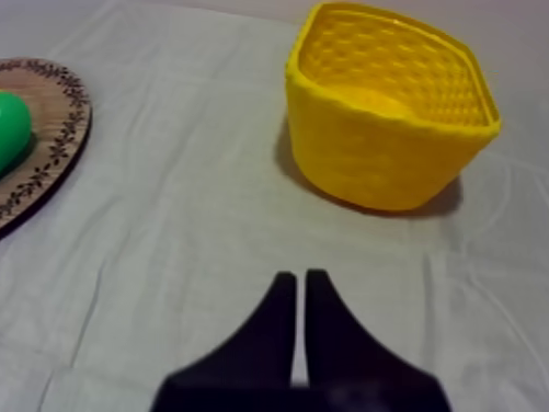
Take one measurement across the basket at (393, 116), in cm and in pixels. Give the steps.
Physical size ~ 15.7 cm
Edge pixels: (286, 79), (485, 145)
Size in the image = sqrt((485 - 286)**2 + (145 - 79)**2) = 210 px
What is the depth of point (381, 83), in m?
0.491
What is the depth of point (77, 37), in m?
0.482
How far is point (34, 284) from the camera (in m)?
0.254
